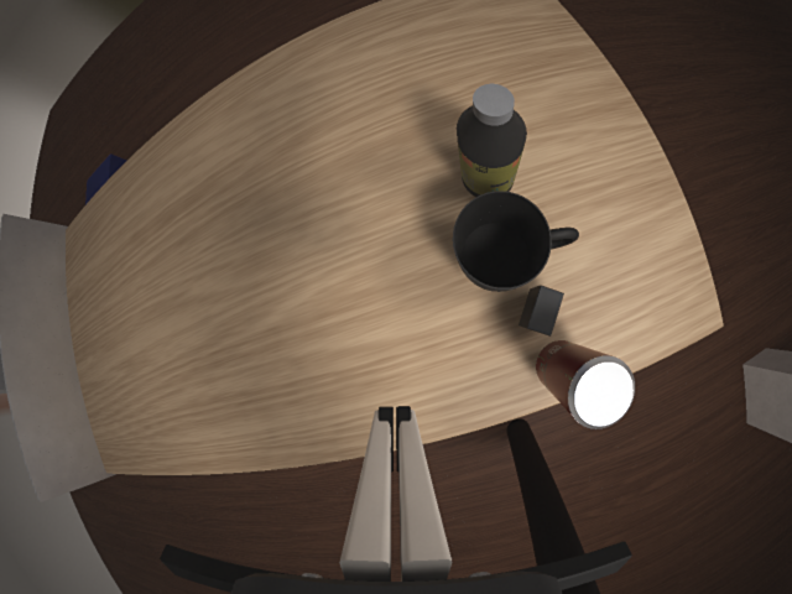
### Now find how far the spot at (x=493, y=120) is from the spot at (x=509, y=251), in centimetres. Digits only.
16

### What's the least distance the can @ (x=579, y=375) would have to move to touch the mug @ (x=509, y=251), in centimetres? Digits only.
7

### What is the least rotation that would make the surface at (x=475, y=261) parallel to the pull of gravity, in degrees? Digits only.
90

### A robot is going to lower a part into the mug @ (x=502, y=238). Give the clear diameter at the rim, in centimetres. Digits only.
8

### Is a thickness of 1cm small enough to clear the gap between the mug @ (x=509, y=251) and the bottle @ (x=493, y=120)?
yep

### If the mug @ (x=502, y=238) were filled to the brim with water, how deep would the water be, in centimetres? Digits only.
9

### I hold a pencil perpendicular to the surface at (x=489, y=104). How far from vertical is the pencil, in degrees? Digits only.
0

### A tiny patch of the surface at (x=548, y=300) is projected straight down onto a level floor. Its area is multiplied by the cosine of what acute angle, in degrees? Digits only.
0

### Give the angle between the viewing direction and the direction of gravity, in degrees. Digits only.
13

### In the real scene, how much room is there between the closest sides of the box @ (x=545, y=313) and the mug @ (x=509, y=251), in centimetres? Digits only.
1

